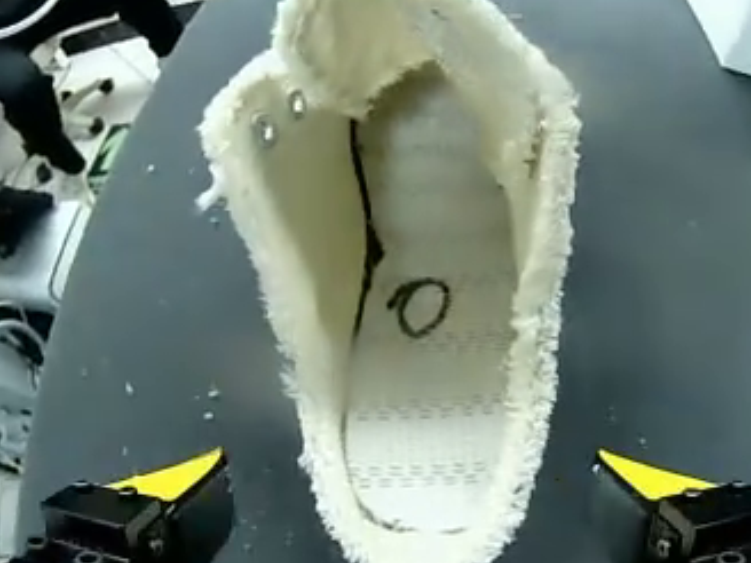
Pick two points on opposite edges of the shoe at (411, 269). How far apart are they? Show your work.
True span: about 8.0 cm
Edges: (250, 258), (563, 280)
Span in pixels = sqrt((563 - 250)^2 + (280 - 258)^2) = 314 px
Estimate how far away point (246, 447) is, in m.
0.173
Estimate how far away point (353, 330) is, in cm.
17.8
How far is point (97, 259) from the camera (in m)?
0.211
